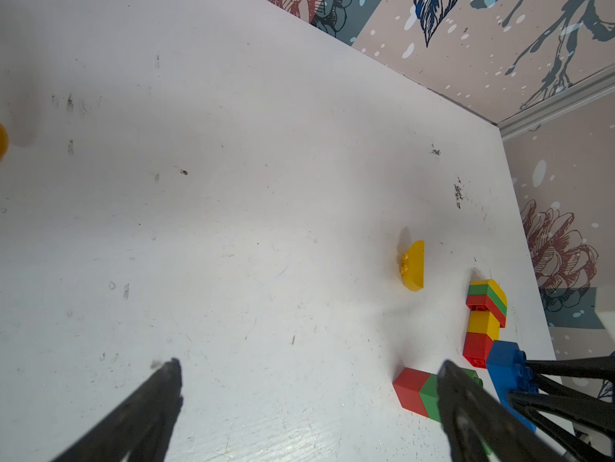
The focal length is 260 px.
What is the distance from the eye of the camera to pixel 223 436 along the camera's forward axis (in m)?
0.223

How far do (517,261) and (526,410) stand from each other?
0.487 meters

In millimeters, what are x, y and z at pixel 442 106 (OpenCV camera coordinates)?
(295, -256, 564)

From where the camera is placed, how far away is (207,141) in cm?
26.8

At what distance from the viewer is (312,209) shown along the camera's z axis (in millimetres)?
321

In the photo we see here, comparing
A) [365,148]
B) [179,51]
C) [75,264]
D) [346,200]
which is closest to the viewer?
[75,264]

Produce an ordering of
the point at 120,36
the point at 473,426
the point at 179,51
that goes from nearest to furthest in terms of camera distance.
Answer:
the point at 473,426 < the point at 120,36 < the point at 179,51

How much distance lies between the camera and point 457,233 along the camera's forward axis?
48.8cm

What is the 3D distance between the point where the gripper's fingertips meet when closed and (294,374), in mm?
193

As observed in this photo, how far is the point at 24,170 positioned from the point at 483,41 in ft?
2.278

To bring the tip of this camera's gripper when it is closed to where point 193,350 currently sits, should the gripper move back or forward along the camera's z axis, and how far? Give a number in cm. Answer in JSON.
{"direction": "forward", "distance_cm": 12.8}

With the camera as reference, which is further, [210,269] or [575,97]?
[575,97]

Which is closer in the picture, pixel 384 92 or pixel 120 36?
pixel 120 36

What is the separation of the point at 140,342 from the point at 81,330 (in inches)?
1.57

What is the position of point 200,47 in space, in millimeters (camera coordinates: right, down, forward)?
(-120, -193, 286)

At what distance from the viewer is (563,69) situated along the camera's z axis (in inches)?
22.50

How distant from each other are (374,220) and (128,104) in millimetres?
311

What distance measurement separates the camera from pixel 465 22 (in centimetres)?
45.3

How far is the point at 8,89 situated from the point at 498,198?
0.800 metres

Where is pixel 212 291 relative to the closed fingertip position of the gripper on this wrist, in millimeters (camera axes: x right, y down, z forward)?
(-88, 3, 146)

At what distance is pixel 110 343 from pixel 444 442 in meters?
0.417

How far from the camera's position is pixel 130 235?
0.217m

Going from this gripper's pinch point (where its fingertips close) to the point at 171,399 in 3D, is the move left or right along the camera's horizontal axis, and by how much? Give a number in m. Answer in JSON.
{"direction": "left", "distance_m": 0.046}

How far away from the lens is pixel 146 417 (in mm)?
75

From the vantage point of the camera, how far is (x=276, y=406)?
25.1cm

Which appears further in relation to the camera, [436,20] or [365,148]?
[436,20]

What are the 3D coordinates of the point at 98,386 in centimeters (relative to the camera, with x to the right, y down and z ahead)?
(-15.1, 10.5, 18.9)
